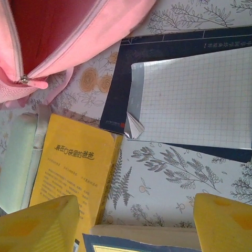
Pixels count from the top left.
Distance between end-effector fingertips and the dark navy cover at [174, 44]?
About 20.0 centimeters.

